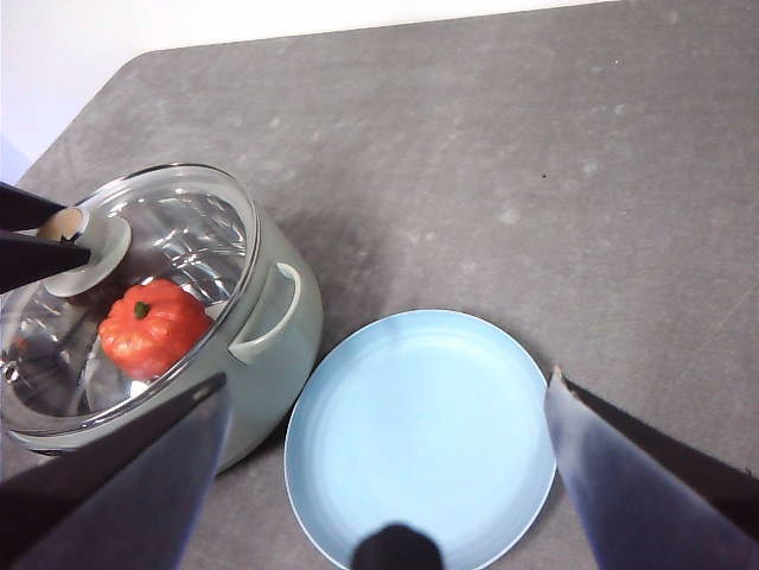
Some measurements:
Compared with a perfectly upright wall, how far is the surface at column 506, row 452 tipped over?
Approx. 88°.
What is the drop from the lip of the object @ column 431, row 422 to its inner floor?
Approx. 0.02 m.
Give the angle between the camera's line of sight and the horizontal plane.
Approx. 50°.
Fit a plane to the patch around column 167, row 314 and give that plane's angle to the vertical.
Approx. 64°.
